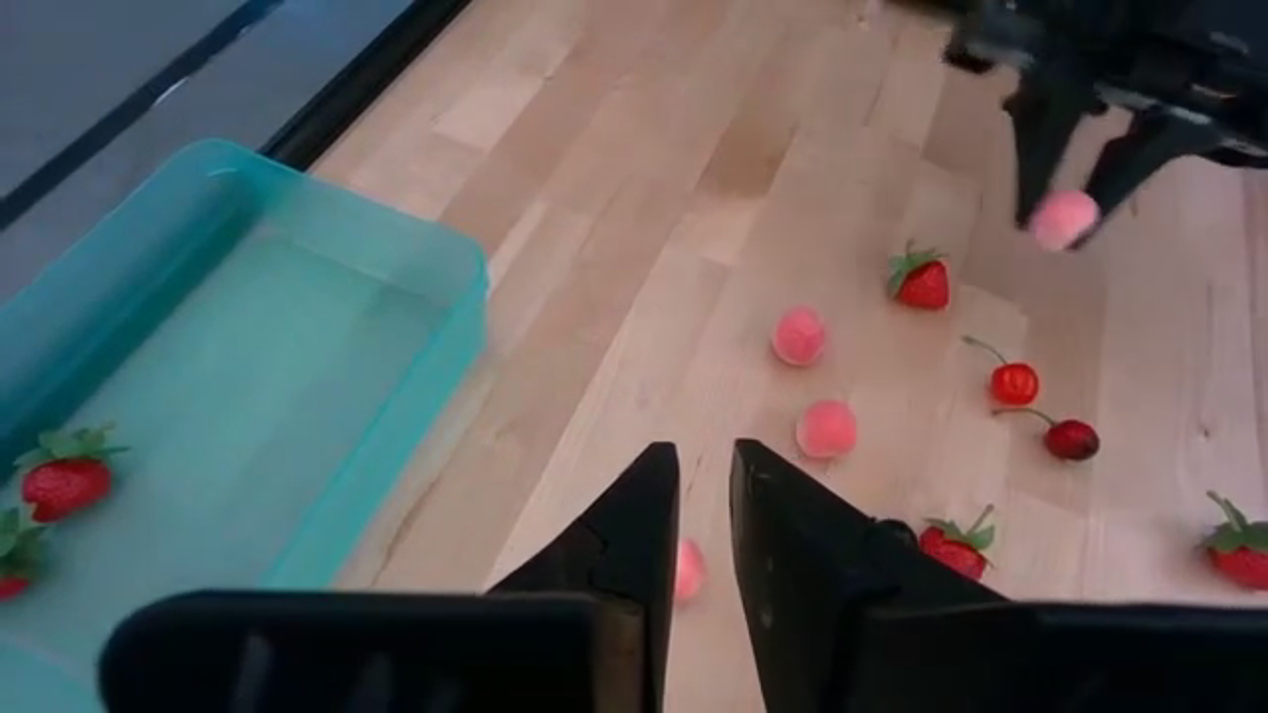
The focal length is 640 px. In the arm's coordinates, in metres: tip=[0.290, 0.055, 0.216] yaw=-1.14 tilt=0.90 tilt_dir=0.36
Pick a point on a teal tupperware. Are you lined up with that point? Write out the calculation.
Teal tupperware: pixel (252, 323)
Spot straight below the gripper: (620, 654)
Offset right in the image ≈ -0.215 m
Offset up in the image ≈ 0.171 m
Image right, in the arm's axes = (cos(yaw), sin(yaw)) = (cos(-1.14), sin(-1.14)) = (0.418, -0.909)
Image up, in the arm's axes = (-sin(yaw), cos(yaw)) = (0.909, 0.418)
Move = offset right × image right + offset up × image up = -0.215 × (0.418, -0.909) + 0.171 × (0.909, 0.418) = (0.066, 0.267) m
Target = tip + move = (0.290, 0.055) + (0.066, 0.267) = (0.356, 0.322) m
Distance to move = √(0.066² + 0.267²) = 0.275 m
Lined up (within 0.02 m)? 0.275 ≥ 0.02, so no
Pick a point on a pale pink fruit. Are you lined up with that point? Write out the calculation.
Pale pink fruit: pixel (1066, 214)
Spot straight below the gripper: (620, 654)
Offset right in the image ≈ 0.238 m
Offset up in the image ≈ 0.214 m
Image right, in the arm's axes = (cos(yaw), sin(yaw)) = (cos(-1.14), sin(-1.14)) = (0.418, -0.909)
Image up, in the arm's axes = (-sin(yaw), cos(yaw)) = (0.909, 0.418)
Move = offset right × image right + offset up × image up = 0.238 × (0.418, -0.909) + 0.214 × (0.909, 0.418) = (0.294, -0.127) m
Target = tip + move = (0.290, 0.055) + (0.294, -0.127) = (0.584, -0.072) m
Distance to move = √(0.294² + (-0.127)²) = 0.320 m
Lined up (within 0.02 m)? 0.320 ≥ 0.02, so no
